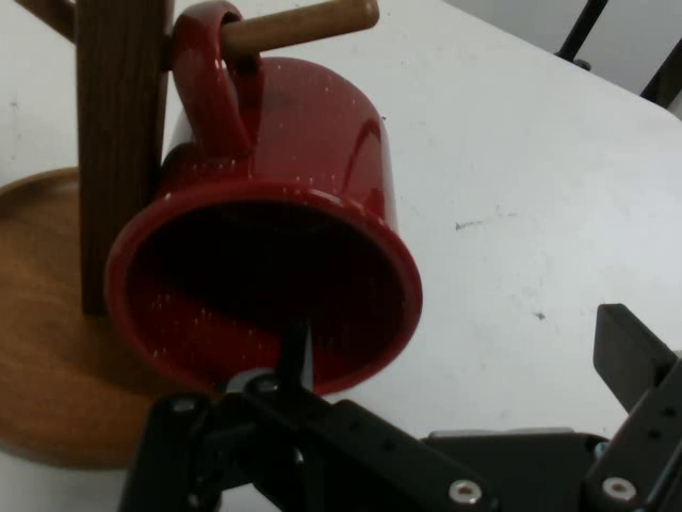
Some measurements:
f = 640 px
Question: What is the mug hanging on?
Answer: A wooden peg on a stand

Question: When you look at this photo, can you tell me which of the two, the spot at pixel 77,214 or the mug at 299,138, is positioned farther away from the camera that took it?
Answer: spot at pixel 77,214

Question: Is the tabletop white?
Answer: Yes, it's white

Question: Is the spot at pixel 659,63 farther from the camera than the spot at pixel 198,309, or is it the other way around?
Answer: spot at pixel 659,63

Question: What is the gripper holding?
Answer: The gripper isn't gripping anything; its jaws are open, with one finger at the mouth of the red mug.

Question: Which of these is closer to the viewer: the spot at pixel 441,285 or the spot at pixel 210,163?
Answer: spot at pixel 210,163

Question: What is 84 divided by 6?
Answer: It's 14

